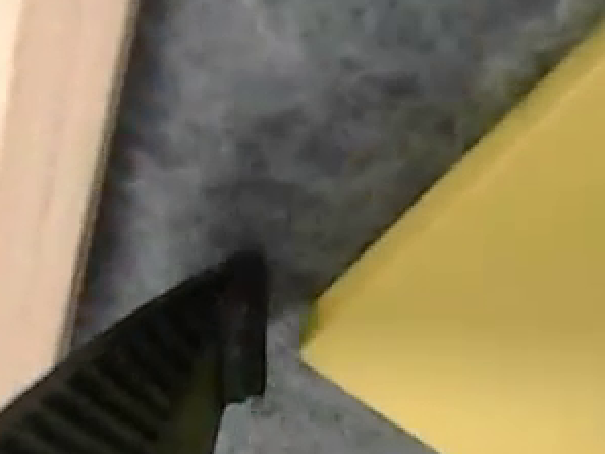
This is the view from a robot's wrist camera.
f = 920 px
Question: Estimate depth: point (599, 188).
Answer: Roughly 10.5 cm.

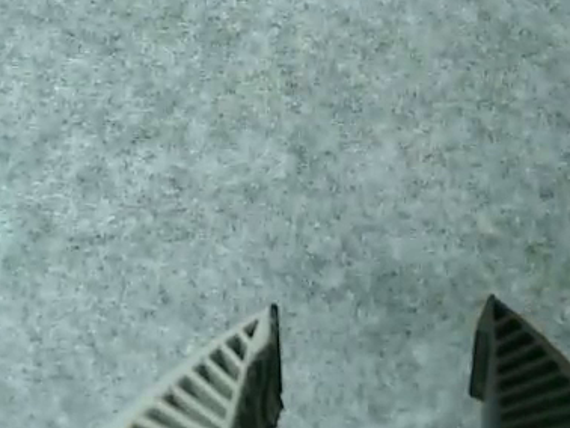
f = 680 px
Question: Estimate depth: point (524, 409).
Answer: Roughly 9.5 cm.

